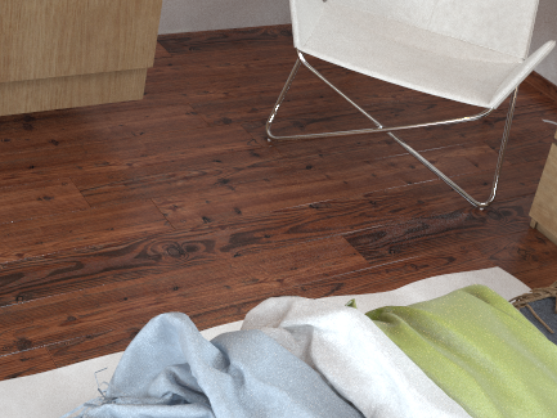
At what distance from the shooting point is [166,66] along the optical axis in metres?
3.28

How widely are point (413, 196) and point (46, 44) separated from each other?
1.01m

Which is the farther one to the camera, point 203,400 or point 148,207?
point 148,207

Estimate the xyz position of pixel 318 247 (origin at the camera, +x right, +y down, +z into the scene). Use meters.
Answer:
(0.09, 0.09, 2.64)

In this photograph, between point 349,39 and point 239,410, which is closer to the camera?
point 239,410

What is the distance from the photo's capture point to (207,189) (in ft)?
9.06

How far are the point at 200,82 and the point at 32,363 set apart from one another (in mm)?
1272

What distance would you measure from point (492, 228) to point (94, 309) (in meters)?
1.06

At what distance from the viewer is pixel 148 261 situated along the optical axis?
97.5 inches

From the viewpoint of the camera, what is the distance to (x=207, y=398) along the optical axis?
5.54 ft

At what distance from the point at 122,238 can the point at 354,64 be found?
2.33 feet

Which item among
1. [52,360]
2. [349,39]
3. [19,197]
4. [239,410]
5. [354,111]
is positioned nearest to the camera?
[239,410]

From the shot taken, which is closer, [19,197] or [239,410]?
[239,410]

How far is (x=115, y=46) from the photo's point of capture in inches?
105

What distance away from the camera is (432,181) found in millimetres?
2989

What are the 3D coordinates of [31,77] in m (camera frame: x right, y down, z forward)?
(-0.57, -0.30, 2.59)

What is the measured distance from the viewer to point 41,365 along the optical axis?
84.8 inches

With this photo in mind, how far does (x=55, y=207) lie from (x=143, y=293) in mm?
349

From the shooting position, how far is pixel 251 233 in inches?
104

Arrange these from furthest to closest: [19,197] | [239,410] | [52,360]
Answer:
[19,197]
[52,360]
[239,410]

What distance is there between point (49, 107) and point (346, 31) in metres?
0.82

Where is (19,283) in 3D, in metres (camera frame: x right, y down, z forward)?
(-0.53, 0.15, 2.34)

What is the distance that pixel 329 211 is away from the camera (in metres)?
2.78
